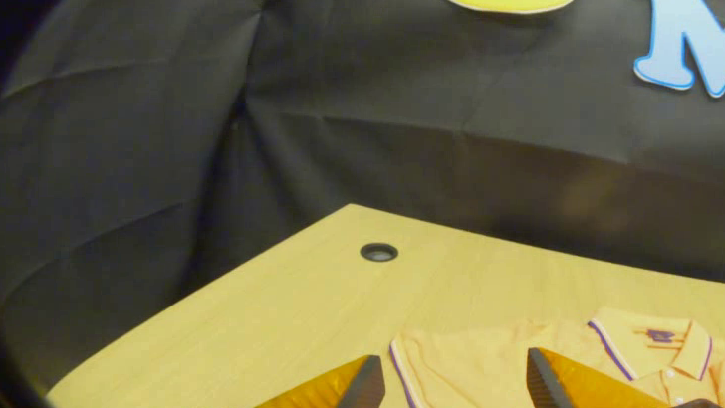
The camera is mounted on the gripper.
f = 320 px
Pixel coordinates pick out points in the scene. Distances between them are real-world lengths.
* **point (647, 3) / point (669, 165) distance:** 32.4 cm
* **point (551, 169) / point (679, 241) distance:** 27.2 cm
* **point (705, 216) / point (356, 70) distance:** 67.2 cm
* **point (705, 216) depth estimate:** 28.0 cm
* **viewer distance to point (647, 3):** 25.1 cm
* **point (356, 70) vs point (551, 169) nearer camera:** Point (551, 169)
* **more distant: point (378, 20) or point (669, 165):** Point (378, 20)
